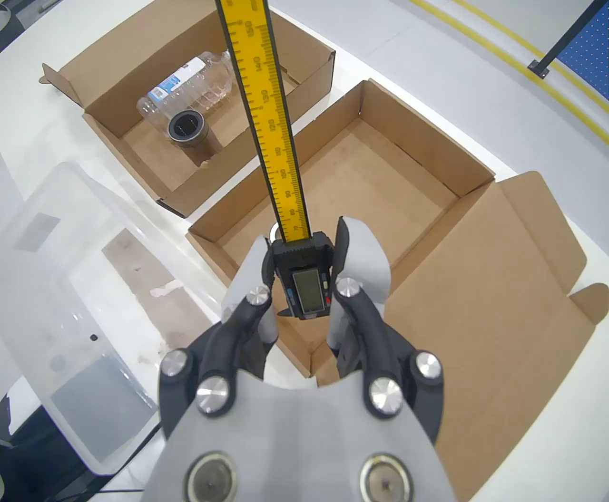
Seen from the camera, the spot at (269, 126) lies at a depth of 9.5 cm.
Seen from the camera, the spot at (93, 58) lies at a depth of 38.9 cm.
Relative to the camera, the spot at (305, 193) sits at a depth of 33.7 cm.
The depth of the spot at (138, 19) is 42.5 cm.
